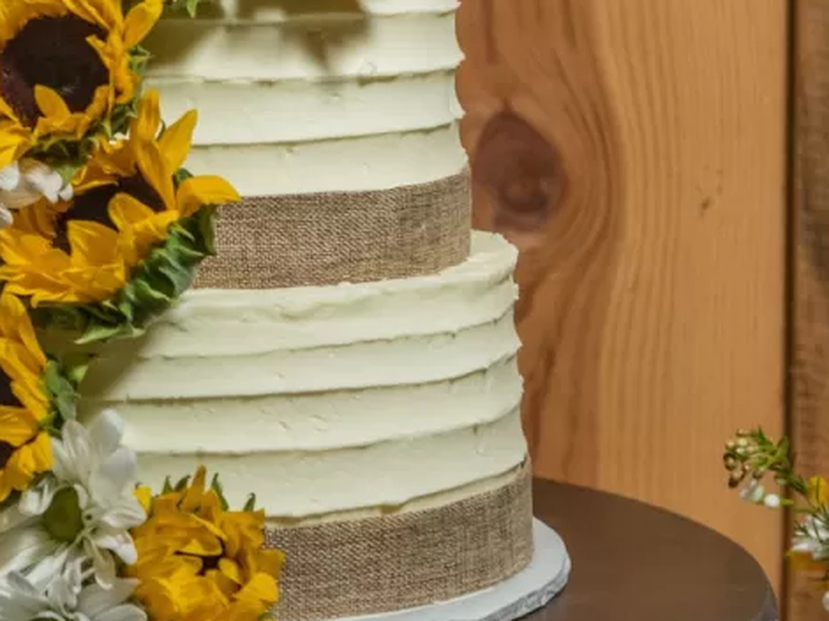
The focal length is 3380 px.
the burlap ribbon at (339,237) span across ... 0.03 meters
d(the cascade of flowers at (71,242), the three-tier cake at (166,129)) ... 0.06 meters
